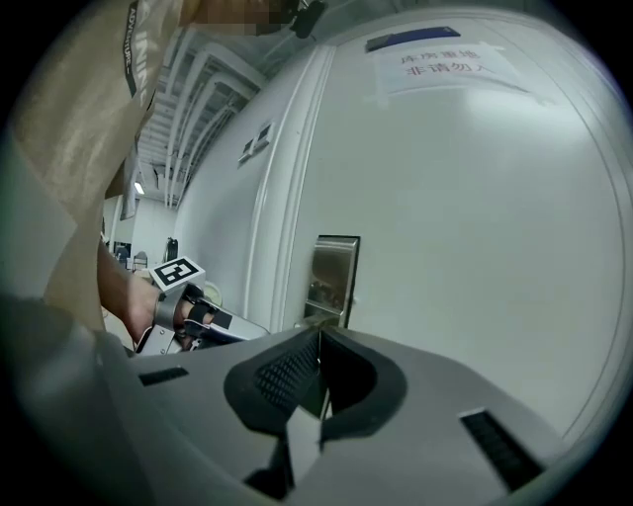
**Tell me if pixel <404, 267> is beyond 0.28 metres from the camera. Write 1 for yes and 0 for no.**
0

